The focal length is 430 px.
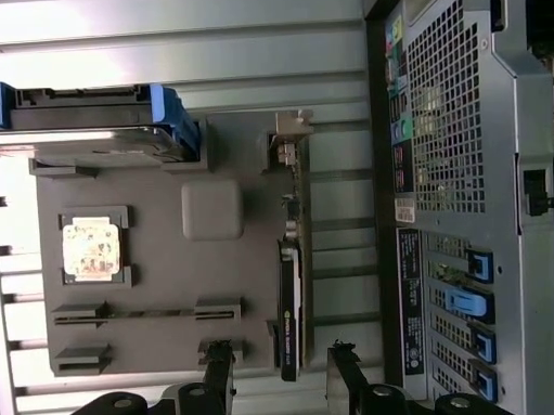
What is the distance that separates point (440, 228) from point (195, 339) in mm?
205

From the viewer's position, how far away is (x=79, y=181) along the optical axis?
0.332m

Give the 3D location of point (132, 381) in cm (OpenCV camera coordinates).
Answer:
(-12.2, 14.7, 34.5)

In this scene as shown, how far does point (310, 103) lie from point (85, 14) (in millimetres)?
193

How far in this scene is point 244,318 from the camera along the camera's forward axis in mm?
343

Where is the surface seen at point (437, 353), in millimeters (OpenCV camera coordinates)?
(122, 111, 323)

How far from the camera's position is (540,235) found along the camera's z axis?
18.8cm

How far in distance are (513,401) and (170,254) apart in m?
0.246

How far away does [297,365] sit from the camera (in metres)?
0.276

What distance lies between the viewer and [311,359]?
0.347 meters

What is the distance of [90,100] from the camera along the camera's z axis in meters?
0.189

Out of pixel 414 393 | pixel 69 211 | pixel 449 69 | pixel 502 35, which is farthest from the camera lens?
pixel 414 393

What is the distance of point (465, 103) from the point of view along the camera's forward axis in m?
0.228

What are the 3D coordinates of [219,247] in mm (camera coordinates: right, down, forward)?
(-46, 33, 341)

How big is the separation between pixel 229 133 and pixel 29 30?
0.588ft

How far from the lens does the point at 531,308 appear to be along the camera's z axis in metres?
0.188

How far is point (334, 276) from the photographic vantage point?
35.4 centimetres

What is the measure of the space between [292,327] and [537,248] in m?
0.146

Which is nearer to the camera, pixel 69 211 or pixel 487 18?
pixel 487 18

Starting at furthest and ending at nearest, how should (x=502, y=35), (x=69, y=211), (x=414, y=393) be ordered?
1. (x=414, y=393)
2. (x=69, y=211)
3. (x=502, y=35)

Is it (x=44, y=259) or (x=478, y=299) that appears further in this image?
(x=44, y=259)

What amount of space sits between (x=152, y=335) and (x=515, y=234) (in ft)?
0.880
